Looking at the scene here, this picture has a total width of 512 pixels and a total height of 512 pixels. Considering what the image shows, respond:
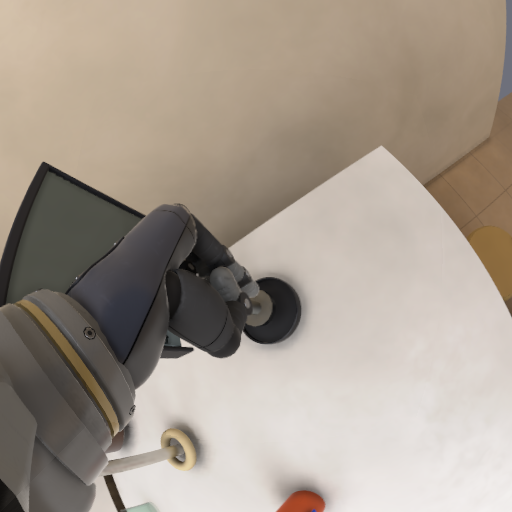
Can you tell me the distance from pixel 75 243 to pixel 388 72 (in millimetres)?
805

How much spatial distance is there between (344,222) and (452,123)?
97.7 centimetres

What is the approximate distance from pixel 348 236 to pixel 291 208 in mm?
123

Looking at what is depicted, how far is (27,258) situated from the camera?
3.75 inches

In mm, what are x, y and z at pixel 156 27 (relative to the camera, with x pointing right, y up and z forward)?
(-185, 425, 266)

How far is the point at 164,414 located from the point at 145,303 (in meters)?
0.530

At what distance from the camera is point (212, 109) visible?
465 mm

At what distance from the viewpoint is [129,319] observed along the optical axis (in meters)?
0.068

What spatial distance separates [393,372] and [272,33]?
2.134 ft

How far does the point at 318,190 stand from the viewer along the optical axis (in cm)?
41.1

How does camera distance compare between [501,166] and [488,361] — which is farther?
[501,166]

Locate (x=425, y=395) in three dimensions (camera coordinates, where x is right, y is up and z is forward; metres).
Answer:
(0.229, -0.188, 0.224)

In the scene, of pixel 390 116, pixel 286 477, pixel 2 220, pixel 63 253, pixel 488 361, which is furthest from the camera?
pixel 390 116

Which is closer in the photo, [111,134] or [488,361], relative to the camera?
[488,361]

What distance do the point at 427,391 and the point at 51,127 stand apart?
0.826 metres

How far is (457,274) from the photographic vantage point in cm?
24.9

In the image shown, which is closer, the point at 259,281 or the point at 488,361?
the point at 488,361

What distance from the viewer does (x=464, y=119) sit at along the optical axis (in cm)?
68.0

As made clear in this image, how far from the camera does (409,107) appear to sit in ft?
1.938

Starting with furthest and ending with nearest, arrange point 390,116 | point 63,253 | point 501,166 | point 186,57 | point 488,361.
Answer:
point 501,166
point 390,116
point 186,57
point 488,361
point 63,253

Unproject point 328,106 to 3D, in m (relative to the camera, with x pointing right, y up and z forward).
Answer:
(0.199, 0.409, 0.541)

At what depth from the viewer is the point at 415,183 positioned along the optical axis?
317 mm

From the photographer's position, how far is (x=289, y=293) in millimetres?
371
